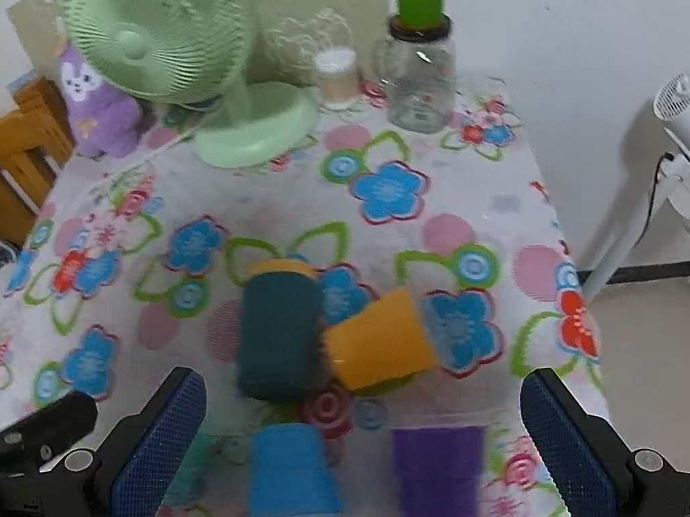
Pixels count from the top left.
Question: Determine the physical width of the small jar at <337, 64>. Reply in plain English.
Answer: 56 mm or so.

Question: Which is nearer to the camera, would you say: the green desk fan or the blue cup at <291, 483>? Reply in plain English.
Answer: The blue cup is nearer the lens.

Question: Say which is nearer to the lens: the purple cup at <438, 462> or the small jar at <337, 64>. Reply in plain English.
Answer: It's the purple cup.

